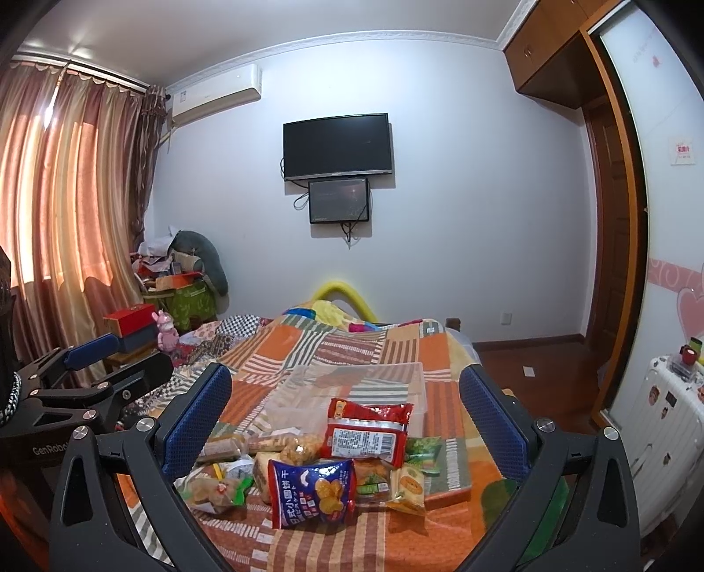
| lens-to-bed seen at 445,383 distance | 50.4 centimetres |
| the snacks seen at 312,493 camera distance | 22.4 centimetres |
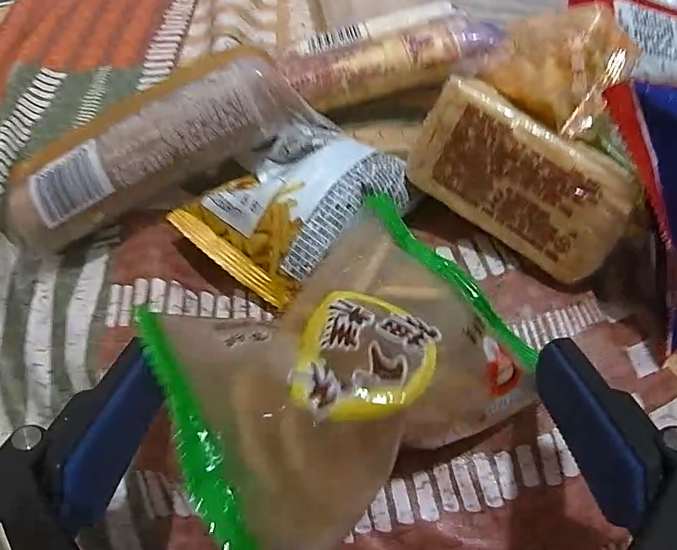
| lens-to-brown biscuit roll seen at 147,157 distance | 14.3 centimetres |
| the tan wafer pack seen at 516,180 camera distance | 12.9 centimetres |
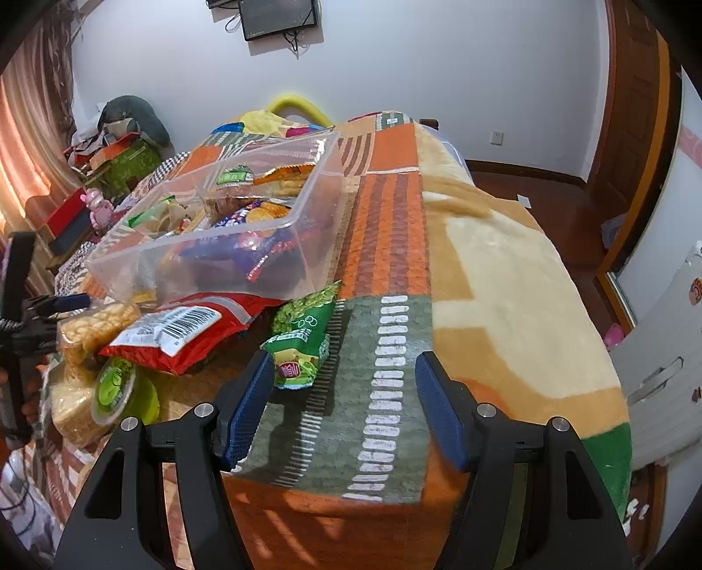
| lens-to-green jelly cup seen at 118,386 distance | 11.8 centimetres |
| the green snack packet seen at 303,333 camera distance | 12.9 centimetres |
